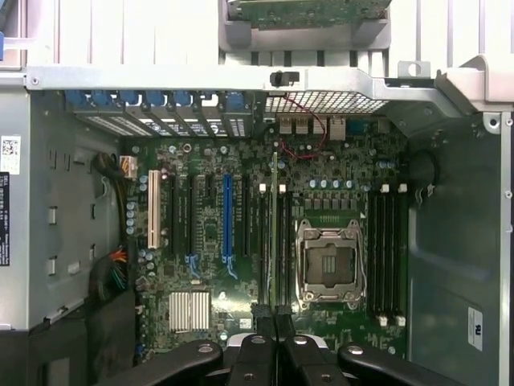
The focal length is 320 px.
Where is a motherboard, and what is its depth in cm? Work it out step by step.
Position in the image: (242, 223)
Edges: (137, 241), (406, 236)
Size in pixels = √((406 − 137)² + (241 − 236)²) = 269 px
Physical size ≈ 30.8 cm
Distance from the camera = focal length × physical size / size in pixels = 320 × 30.8 / 269 = 36.6 cm
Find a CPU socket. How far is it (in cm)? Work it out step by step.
Position in the image: (331, 275)
Edges: (330, 228), (330, 301)
Size in pixels = 301 − 228 = 73 px
Physical size ≈ 8.2 cm
Distance from the camera = focal length × physical size / size in pixels = 320 × 8.2 / 73 = 35.9 cm
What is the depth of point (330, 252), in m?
0.36
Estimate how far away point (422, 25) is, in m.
0.39
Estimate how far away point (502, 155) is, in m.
0.21
